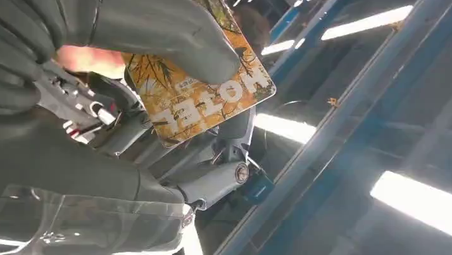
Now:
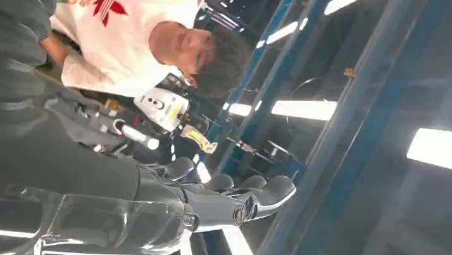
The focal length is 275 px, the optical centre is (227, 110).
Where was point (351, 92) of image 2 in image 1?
[331, 121]
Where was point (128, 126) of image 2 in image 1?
[104, 110]
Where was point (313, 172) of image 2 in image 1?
[279, 191]
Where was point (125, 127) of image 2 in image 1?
[101, 111]
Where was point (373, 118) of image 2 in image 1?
[347, 150]
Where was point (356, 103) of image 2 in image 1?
[334, 132]
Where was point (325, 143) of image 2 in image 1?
[297, 165]
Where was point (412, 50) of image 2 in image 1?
[395, 93]
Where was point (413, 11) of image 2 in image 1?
[403, 55]
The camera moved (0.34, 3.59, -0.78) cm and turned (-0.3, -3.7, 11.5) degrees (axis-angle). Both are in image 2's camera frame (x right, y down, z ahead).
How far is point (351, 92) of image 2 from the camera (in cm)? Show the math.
In image 1: (331, 121)
Lens distortion: small
With the camera's turn undone = (331, 121) rotated by (0.3, 3.7, -11.5) degrees = (352, 97)
Parallax in y = 97 − 92 = 5 px, too small to triangulate
Depth ≈ 245.6 cm
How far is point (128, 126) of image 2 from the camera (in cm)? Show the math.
In image 1: (104, 110)
Lens distortion: small
With the camera's turn undone = (104, 110) rotated by (0.3, 3.7, -11.5) degrees = (127, 131)
Parallax in y = 131 − 126 = 5 px, too small to triangulate
Depth ≈ 206.2 cm
